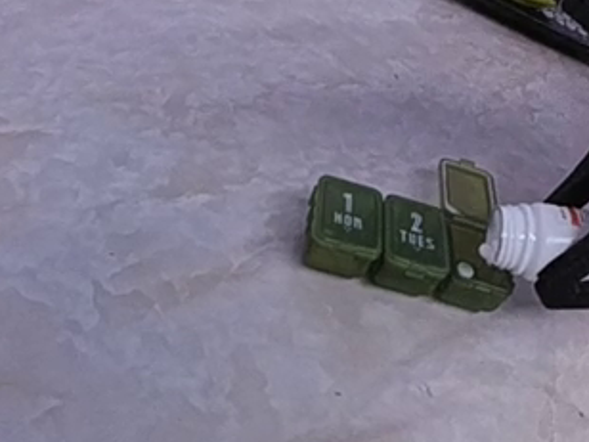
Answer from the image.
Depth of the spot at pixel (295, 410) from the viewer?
22.6 centimetres from the camera.
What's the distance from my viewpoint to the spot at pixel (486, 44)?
About 51.4 centimetres from the camera.
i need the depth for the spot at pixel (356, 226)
Around 26.7 centimetres.
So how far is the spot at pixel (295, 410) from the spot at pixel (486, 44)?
Around 38.6 centimetres.
